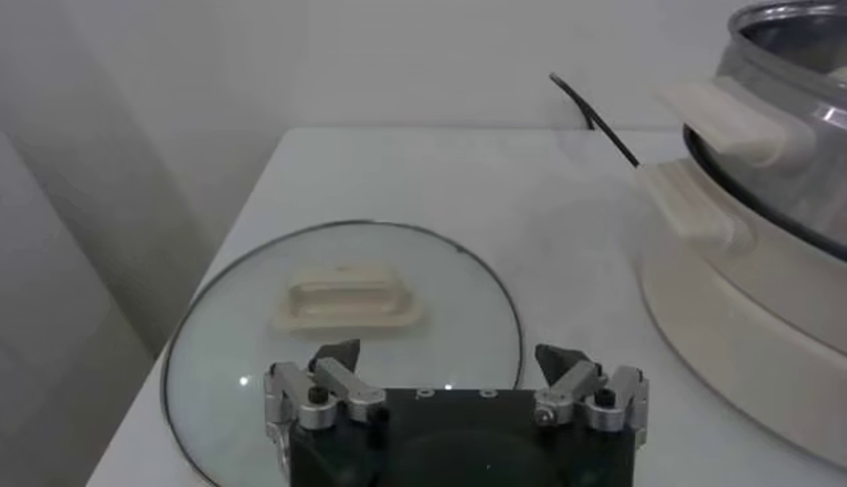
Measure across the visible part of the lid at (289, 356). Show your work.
Physical span ~ 28.7 cm
Endpoints: (163, 410), (492, 271)
Span in the image = sqrt((492 - 163)**2 + (410 - 271)**2) = 357 px
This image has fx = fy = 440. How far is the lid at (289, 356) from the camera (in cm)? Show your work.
Depth = focal length * physical span / span in the image = 440 * 28.7 / 357 = 35.4 cm
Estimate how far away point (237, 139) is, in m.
0.653
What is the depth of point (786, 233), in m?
0.242
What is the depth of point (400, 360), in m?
0.343
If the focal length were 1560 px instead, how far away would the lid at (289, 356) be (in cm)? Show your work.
Depth = focal length * physical span / span in the image = 1560 * 28.7 / 357 = 125.4 cm
